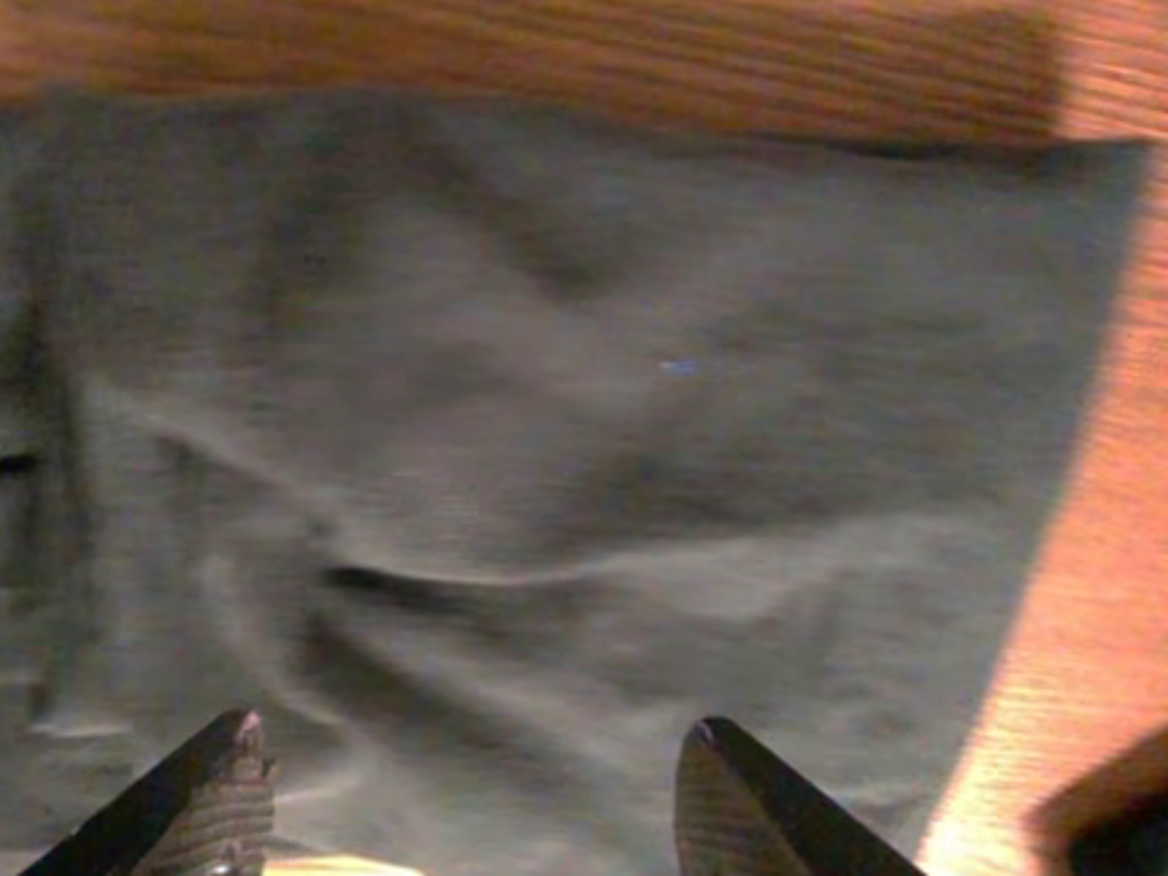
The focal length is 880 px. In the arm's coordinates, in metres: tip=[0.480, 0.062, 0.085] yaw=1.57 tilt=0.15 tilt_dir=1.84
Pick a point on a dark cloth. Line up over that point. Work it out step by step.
Dark cloth: at (488, 431)
Where the gripper would land: (417, 493)
Gap right in the picture ≈ 0.013 m
Gap up in the picture ≈ 0.011 m
Picture right, in the arm's axes = (cos(yaw), sin(yaw)) = (cos(1.57), sin(1.57)) = (0.001, 1.000)
Picture up, in the arm's axes = (-sin(yaw), cos(yaw)) = (-1.000, 0.001)
Move = gap right × picture right + gap up × picture up = 0.013 × (0.001, 1.000) + 0.011 × (-1.000, 0.001) = (-0.011, 0.013) m
Goal = tip + move = (0.480, 0.062) + (-0.011, 0.013) = (0.469, 0.075) m
Length of the move = √((-0.011)² + 0.013²) = 0.017 m
Lined up before moving (within 0.02 m)? 0.017 < 0.02, so yes
